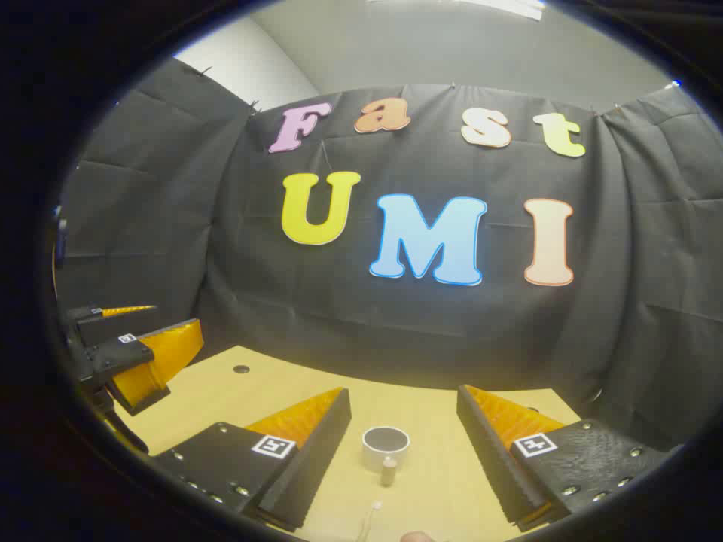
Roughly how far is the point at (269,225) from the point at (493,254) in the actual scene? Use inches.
Roughly 33.4 in in a straight line.
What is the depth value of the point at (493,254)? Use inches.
Depth: 26.7 in.
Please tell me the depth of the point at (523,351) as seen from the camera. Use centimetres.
Depth: 61.7 cm.
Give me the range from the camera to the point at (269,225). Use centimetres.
Close to 93.9 cm.
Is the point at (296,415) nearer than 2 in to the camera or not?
no
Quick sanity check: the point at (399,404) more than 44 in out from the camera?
no
